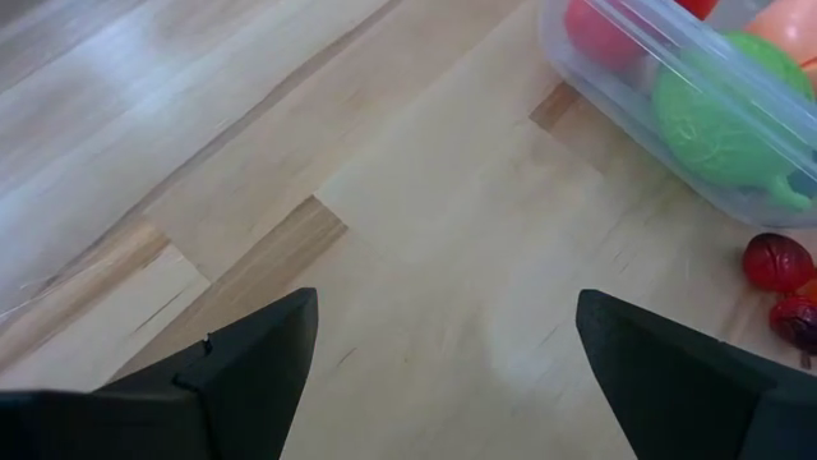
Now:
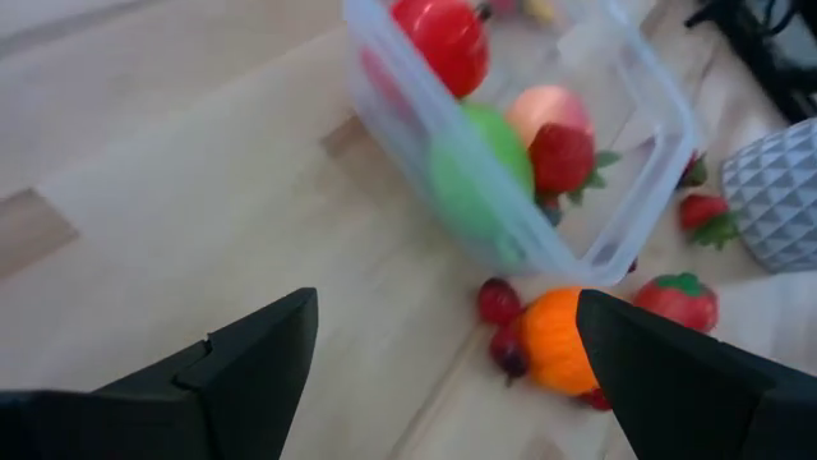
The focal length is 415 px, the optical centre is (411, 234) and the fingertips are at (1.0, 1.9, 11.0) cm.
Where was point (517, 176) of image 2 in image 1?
[802, 91]
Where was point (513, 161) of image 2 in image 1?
[790, 76]
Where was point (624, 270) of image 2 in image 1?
out of view
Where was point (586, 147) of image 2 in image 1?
out of view
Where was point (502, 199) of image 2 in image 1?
[782, 119]
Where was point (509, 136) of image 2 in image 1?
[769, 53]
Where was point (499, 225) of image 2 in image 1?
[776, 161]
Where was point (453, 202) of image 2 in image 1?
[695, 151]
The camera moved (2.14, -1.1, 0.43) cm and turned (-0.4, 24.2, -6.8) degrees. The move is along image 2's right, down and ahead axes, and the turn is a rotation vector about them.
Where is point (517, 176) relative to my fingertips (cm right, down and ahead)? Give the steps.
Match in image 1: (802, 91)
Lens distortion: too large to triangulate
Depth ≈ 18.5 cm
Right of the camera = (x − centre x) × depth ÷ focal length = (517 − 411) × 18.5 ÷ 415 = 4.7 cm
Down from the camera = (y − centre y) × depth ÷ focal length = (176 − 234) × 18.5 ÷ 415 = -2.6 cm
From the fingertips = (right, down, depth) − fingertips = (4.7, -2.6, 18.5) − (1.0, 1.9, 11.0) = (3.7, -4.5, 7.5) cm
Between the fingers? no
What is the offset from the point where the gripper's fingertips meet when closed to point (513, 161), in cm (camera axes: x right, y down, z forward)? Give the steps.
Match in image 1: (790, 76)
Lens distortion: too large to triangulate
Depth ≈ 18.5 cm
Right of the camera = (x − centre x) × depth ÷ focal length = (513 − 411) × 18.5 ÷ 415 = 4.5 cm
Down from the camera = (y − centre y) × depth ÷ focal length = (161 − 234) × 18.5 ÷ 415 = -3.3 cm
From the fingertips = (right, down, depth) − fingertips = (4.5, -3.3, 18.5) − (1.0, 1.9, 11.0) = (3.5, -5.2, 7.5) cm
Between the fingers? no
